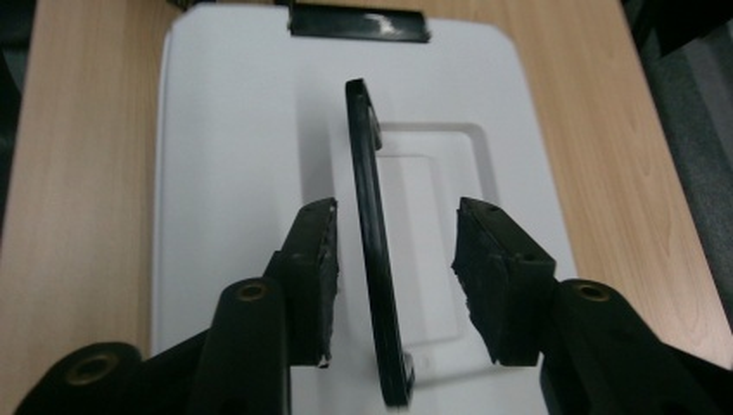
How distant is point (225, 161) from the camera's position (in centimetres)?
17.4

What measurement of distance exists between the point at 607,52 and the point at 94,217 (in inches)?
21.18

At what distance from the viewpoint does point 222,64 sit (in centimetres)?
18.8

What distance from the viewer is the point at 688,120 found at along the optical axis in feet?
4.53

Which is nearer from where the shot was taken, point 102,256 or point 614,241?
point 102,256

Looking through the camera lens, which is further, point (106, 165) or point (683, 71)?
point (683, 71)

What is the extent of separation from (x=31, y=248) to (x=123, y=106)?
0.390ft

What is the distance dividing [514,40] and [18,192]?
46.3 cm

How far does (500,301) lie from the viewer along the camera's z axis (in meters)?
0.08

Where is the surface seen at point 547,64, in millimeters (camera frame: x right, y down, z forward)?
(198, -155, 408)

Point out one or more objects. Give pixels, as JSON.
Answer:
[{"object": "latch", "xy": [360, 21]}]

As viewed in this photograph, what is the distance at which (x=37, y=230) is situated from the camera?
9.99 inches

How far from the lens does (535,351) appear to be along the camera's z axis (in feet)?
0.26

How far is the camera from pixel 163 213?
16.3 cm

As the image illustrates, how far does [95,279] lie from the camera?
0.832ft

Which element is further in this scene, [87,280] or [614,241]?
[614,241]

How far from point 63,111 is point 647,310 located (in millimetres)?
521

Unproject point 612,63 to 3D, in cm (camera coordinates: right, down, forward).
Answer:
(28.6, -16.7, 43.2)
